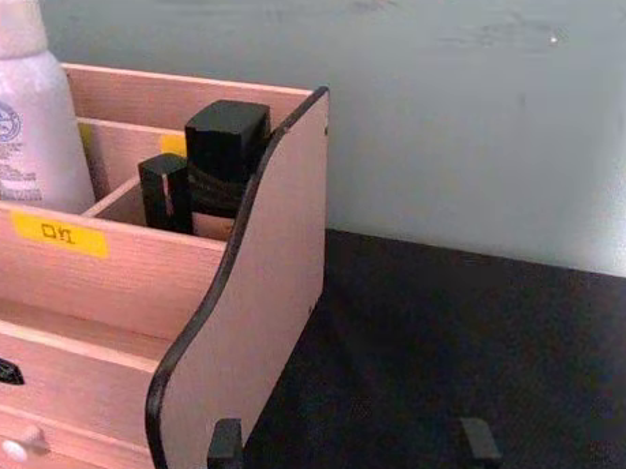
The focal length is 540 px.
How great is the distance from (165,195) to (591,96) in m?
0.276

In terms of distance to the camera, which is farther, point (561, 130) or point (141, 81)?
point (561, 130)

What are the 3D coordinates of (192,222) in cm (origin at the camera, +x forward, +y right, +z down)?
(25.0, -5.5, -0.5)

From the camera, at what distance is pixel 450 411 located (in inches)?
10.89

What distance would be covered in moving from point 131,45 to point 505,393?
0.364 metres

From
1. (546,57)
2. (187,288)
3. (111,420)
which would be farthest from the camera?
(546,57)

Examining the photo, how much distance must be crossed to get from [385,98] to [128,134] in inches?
7.32

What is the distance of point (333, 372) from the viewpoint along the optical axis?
300 millimetres

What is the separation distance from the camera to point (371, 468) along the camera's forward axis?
247mm

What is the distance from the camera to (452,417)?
272 mm

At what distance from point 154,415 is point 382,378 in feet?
0.515

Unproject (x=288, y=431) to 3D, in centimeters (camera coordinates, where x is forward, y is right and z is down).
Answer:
(26.6, -1.2, 10.0)

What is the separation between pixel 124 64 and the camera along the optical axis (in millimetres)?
433

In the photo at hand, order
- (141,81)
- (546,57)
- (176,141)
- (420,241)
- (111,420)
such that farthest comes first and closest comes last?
1. (420,241)
2. (546,57)
3. (141,81)
4. (176,141)
5. (111,420)

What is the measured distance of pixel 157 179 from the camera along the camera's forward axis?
9.50 inches

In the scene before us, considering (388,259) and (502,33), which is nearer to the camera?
(502,33)

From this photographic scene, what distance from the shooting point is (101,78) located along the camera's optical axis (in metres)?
0.331

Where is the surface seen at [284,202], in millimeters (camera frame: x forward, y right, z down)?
(257, -13, -15)

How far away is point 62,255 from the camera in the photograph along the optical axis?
251 mm

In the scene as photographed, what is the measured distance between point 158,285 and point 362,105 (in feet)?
0.720

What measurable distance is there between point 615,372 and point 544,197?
0.138 meters

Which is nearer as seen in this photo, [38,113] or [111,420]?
[111,420]

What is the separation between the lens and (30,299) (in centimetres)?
27.5
